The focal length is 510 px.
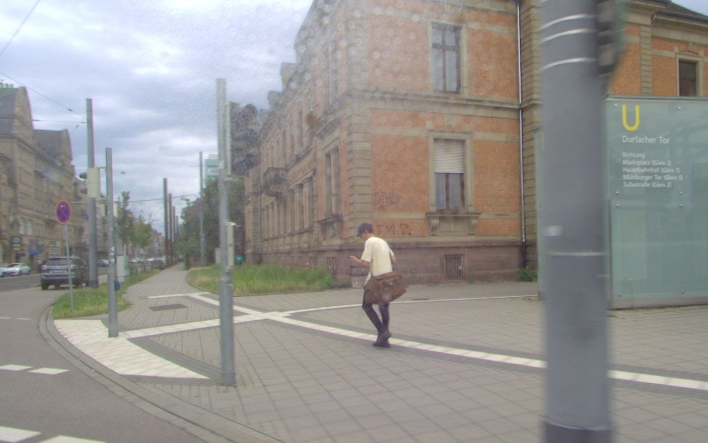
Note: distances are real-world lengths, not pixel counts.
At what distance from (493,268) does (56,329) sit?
14284 mm

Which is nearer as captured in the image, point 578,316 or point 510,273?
point 578,316

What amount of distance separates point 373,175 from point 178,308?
791 cm

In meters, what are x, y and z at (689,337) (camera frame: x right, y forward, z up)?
(4.89, 7.21, -1.61)

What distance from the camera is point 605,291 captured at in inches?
117

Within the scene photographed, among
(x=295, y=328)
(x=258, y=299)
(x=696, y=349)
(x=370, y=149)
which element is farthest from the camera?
(x=370, y=149)

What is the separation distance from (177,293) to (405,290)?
12848mm

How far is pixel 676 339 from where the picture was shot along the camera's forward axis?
7.11 m

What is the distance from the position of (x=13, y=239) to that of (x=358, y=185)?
72852mm

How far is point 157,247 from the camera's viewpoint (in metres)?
57.0

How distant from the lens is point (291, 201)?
109 feet

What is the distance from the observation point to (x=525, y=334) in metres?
7.88

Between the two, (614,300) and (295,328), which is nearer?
(614,300)

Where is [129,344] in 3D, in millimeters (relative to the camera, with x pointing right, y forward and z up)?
(-3805, 8697, -2007)

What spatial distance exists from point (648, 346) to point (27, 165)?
301 ft

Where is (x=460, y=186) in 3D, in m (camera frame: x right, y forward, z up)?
(4.12, 19.69, 1.29)

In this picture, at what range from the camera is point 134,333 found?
9792 millimetres

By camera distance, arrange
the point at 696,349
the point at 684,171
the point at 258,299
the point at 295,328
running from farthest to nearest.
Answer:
the point at 258,299, the point at 684,171, the point at 295,328, the point at 696,349

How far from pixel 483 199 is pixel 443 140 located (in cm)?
259

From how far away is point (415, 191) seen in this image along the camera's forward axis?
60.5 feet

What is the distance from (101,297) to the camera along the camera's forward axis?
15.2m

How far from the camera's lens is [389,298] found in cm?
715
